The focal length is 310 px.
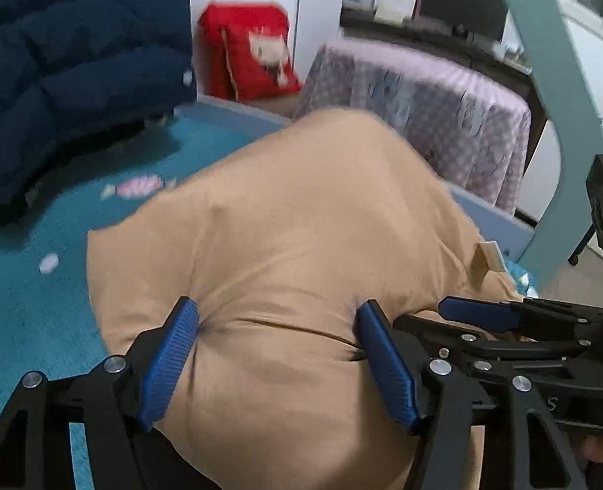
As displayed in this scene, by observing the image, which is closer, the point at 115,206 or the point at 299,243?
the point at 299,243

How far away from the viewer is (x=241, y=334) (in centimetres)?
10.9

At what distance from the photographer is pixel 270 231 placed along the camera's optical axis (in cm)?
12.8

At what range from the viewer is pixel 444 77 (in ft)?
1.599

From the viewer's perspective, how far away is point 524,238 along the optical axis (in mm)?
494

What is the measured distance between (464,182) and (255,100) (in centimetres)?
75.6

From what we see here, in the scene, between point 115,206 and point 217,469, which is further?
point 115,206

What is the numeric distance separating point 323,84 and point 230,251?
61.9cm

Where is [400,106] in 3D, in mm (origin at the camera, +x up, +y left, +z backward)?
(259, -191, -517)

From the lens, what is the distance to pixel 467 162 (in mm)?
527

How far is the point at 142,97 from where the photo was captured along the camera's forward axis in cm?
45.6

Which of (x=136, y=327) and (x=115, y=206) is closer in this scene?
(x=136, y=327)

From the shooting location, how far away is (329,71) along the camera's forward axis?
59.6cm

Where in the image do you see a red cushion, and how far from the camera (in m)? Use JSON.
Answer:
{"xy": [251, 53], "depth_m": 0.866}

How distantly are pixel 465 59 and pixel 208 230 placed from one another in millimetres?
1841

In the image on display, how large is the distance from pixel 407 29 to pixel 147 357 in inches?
73.70

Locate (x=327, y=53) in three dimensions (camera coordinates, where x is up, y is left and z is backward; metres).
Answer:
(0.426, -0.065, -0.588)

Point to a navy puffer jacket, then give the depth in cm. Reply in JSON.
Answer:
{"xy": [49, 39], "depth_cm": 26.4}

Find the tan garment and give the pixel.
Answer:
(293, 233)

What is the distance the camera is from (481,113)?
1.564 ft
